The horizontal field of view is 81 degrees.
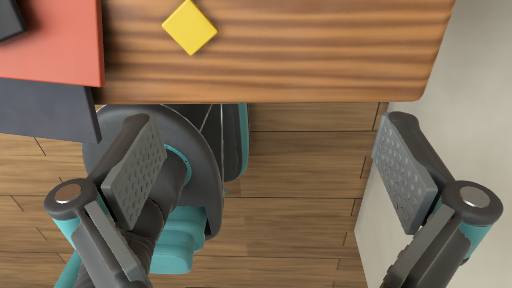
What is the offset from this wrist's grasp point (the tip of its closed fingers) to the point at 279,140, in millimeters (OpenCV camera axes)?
(90, -10, 1077)

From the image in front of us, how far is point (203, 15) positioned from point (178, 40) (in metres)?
0.032

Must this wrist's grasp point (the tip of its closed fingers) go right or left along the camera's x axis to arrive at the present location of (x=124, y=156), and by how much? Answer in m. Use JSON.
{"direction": "left", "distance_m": 0.053}

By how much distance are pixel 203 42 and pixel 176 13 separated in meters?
0.031

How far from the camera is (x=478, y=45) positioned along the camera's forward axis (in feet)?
2.007

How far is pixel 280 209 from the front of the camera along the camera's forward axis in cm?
148.0

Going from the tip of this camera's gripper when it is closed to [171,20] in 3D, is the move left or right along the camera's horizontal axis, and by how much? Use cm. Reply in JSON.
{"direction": "left", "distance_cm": 7.5}

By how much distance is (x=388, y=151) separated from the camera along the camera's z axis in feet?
0.388

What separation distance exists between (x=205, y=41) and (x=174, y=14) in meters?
0.032

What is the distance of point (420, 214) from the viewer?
0.099m

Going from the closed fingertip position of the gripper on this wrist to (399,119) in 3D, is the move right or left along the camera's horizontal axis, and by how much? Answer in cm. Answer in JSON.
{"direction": "right", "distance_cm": 5.2}

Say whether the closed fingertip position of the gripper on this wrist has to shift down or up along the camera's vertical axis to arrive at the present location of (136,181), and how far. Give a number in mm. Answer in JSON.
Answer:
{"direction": "down", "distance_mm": 19}

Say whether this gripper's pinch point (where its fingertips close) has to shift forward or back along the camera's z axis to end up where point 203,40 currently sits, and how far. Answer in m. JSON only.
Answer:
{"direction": "forward", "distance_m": 0.122}

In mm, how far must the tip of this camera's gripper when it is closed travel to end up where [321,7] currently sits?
158

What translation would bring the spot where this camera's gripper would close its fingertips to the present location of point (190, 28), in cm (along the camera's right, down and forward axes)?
(-6.0, -9.3, 11.6)

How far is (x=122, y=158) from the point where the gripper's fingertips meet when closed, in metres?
0.061

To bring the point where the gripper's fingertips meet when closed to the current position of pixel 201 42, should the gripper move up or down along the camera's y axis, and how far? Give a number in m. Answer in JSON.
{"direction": "up", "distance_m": 0.083}

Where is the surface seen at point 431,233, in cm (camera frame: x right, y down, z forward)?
(4.6, 2.4, 7.9)

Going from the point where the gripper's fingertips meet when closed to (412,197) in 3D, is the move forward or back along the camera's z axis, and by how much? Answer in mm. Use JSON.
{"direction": "back", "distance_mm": 37}

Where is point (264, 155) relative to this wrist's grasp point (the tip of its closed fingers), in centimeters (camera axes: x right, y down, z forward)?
(3.1, 5.3, 113.0)
